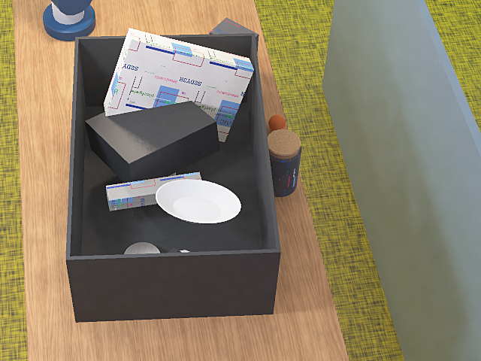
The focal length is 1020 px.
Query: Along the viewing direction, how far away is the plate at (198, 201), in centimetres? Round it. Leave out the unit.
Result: 207
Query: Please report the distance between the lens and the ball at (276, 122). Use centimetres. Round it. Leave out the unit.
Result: 237
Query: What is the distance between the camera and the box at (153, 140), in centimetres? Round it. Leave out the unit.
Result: 213
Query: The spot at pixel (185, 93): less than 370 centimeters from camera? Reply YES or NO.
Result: YES.
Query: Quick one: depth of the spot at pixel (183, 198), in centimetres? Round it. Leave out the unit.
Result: 208
